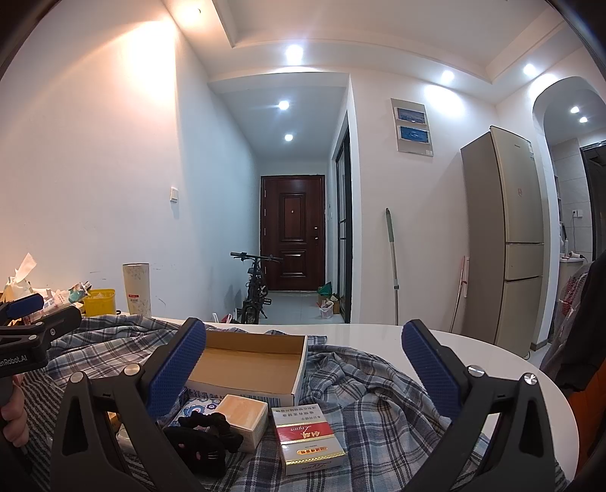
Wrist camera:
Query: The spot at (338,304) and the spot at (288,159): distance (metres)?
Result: around 2.74 metres
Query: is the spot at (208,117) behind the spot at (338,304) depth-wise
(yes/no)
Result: no
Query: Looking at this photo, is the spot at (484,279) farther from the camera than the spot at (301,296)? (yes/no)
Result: no
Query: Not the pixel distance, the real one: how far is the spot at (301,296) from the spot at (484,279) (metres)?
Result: around 2.98 metres
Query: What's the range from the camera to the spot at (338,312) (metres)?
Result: around 2.97 metres
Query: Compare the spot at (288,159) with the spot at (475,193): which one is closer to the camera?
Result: the spot at (475,193)
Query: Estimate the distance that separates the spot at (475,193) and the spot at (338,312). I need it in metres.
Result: around 2.19 metres
